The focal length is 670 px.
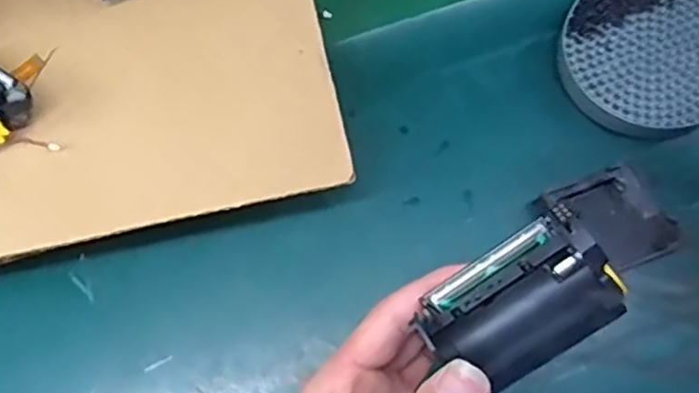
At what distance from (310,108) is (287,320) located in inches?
5.29

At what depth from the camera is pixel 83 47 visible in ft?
1.391

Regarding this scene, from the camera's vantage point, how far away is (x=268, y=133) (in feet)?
1.312

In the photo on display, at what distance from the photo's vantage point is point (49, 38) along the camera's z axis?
1.399 ft

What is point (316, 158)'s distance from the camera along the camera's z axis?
389 mm

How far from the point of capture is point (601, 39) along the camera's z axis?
1.484ft

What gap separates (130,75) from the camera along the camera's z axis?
41.9 centimetres

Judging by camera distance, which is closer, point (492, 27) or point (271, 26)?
point (271, 26)

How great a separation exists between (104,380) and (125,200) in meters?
0.117

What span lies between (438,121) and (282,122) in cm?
11.2

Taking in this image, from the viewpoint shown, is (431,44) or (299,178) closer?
(299,178)

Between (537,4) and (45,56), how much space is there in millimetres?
332

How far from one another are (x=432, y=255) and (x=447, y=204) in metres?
0.034

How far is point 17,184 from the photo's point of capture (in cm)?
38.8

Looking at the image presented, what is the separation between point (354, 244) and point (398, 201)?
40 millimetres

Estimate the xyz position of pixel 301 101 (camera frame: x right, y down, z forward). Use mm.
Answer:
(-29, -58, 406)

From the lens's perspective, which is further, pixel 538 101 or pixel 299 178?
pixel 538 101

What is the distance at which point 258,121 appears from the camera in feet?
1.327

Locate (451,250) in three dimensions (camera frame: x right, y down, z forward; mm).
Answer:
(64, 34, 431)

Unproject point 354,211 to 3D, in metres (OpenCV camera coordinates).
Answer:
(0.003, 0.009, 0.437)

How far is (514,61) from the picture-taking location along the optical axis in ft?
1.513
